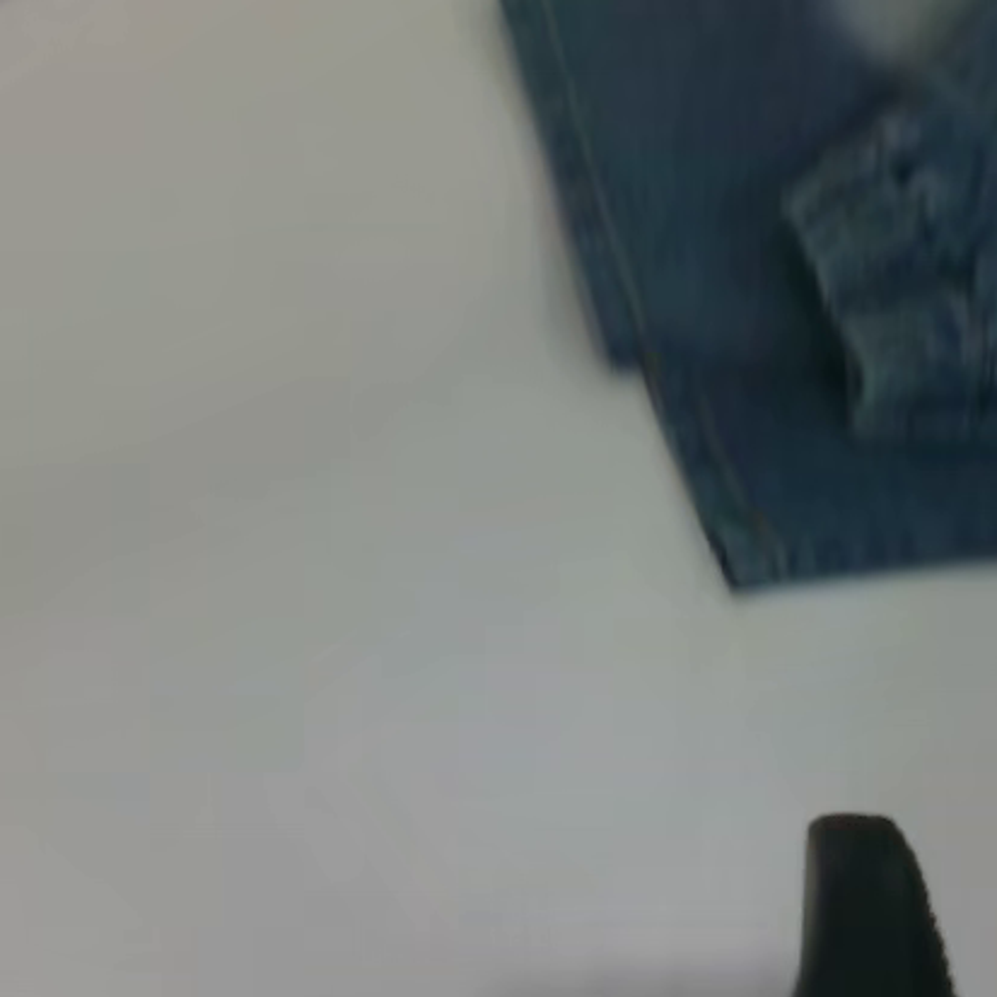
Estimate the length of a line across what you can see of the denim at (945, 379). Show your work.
Real size: about 18.5 cm
Edges: (945, 49), (945, 561)
Apparent size = 561 - 49 = 512 px
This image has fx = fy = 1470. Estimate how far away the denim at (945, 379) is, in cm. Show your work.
Depth = focal length * real size / apparent size = 1470 * 18.5 / 512 = 53.1 cm
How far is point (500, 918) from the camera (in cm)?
50.6
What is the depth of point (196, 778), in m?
0.517
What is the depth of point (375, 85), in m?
0.585
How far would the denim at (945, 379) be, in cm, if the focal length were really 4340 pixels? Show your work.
Depth = focal length * real size / apparent size = 4340 * 18.5 / 512 = 156.8 cm
